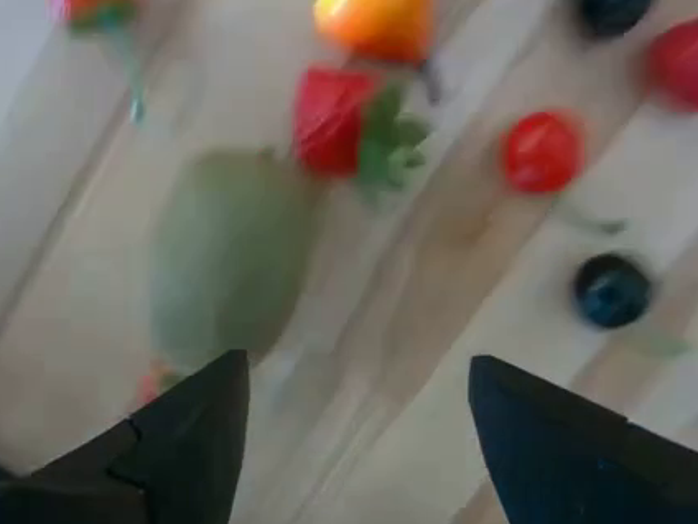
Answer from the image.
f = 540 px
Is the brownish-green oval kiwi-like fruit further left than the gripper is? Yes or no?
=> Yes.
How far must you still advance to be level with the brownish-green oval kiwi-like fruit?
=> Roughly 0.047 m.
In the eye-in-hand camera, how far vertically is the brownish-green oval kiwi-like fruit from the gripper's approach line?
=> 0.005 m up.
